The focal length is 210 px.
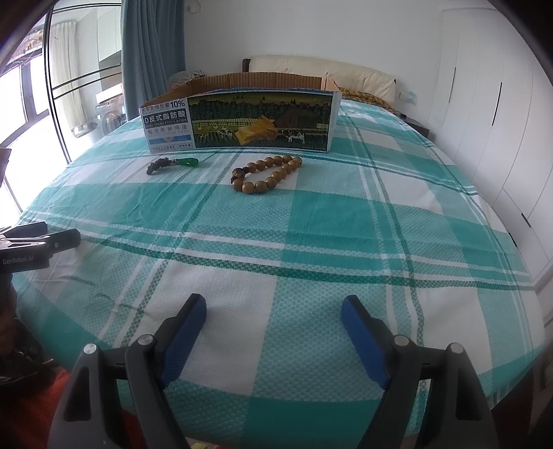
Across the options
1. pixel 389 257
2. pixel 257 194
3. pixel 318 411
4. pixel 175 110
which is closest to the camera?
pixel 318 411

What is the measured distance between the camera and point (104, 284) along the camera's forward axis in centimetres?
11.9

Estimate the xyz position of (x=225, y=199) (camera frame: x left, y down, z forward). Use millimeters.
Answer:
(42, -36, 186)

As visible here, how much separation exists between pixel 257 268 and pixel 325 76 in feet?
7.827

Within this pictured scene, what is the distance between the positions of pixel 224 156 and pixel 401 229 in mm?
214

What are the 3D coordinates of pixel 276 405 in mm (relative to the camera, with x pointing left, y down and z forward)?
(-2, 79, 78)

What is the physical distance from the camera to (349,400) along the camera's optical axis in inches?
3.07

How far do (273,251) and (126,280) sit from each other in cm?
10.9

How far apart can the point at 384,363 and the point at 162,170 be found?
10.94 inches

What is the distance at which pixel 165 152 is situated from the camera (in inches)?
10.61

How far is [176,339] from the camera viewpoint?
7.1cm

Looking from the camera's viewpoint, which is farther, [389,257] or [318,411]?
[389,257]

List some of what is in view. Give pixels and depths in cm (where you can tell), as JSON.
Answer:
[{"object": "wooden bead bracelet", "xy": [268, 174]}, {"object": "open cardboard box", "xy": [241, 121], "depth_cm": 23.5}, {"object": "green pendant", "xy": [172, 164], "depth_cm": 23.6}, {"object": "bed", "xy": [345, 225], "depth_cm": 16.4}, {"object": "curtain", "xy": [151, 51]}]

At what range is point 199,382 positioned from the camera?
0.084 metres

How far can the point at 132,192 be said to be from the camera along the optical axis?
0.198 metres

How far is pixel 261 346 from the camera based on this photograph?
0.329 ft

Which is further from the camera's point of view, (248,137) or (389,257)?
(248,137)

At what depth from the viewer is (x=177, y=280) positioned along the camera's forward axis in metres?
0.126
